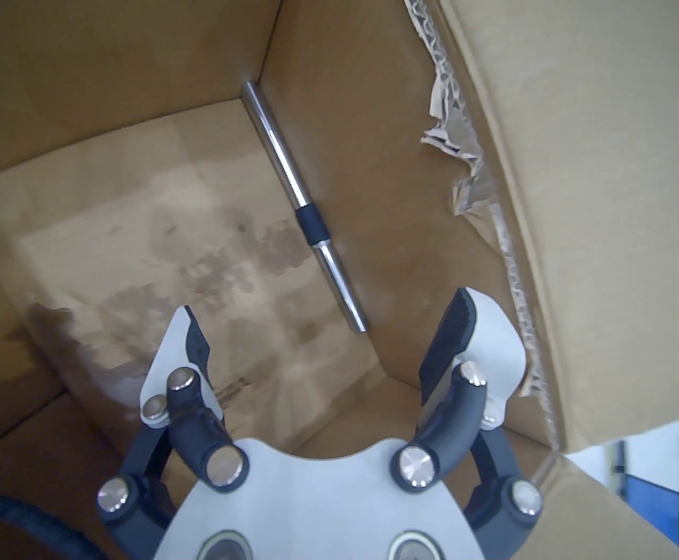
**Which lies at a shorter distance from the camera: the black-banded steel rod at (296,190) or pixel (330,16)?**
pixel (330,16)

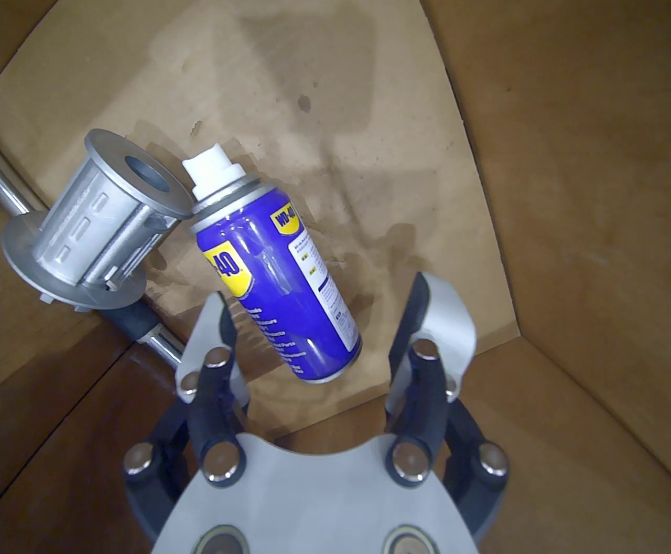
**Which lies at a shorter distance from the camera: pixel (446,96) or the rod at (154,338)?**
pixel (446,96)

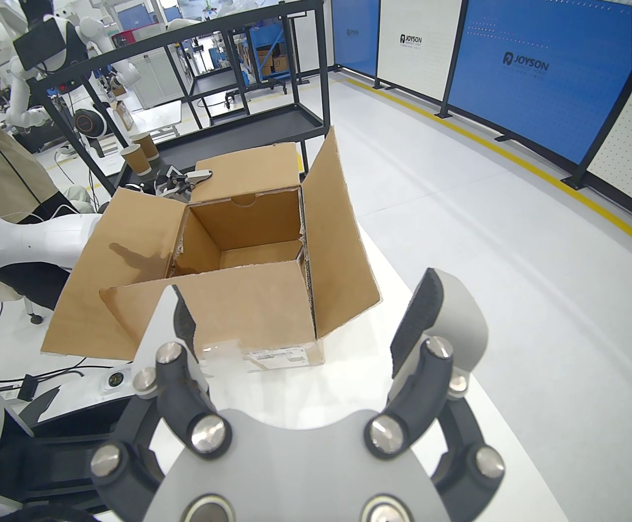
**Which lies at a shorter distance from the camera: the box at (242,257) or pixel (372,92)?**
the box at (242,257)

